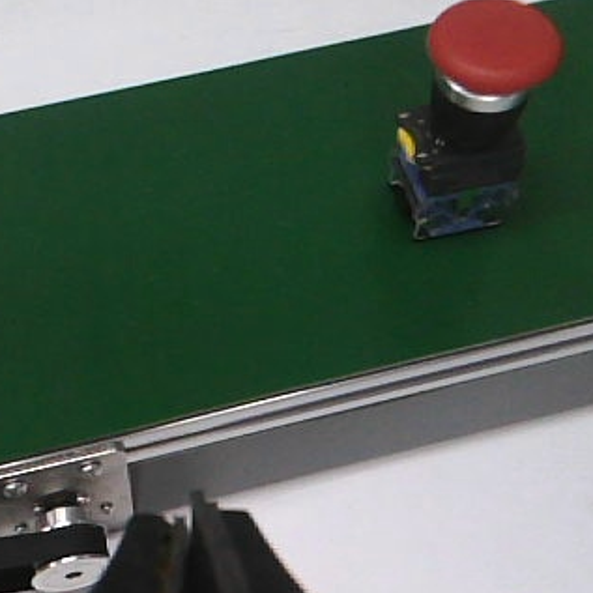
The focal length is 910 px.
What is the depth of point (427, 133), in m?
0.305
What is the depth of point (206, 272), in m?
0.322
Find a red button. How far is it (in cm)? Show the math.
Position in the image: (496, 47)
Edge pixels: (429, 45), (562, 45)
Apparent size = 562 - 429 = 133 px
Real size: about 3.8 cm
Distance from the camera = focal length * real size / apparent size = 910 * 3.8 / 133 = 26.0 cm
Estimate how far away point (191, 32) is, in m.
0.489
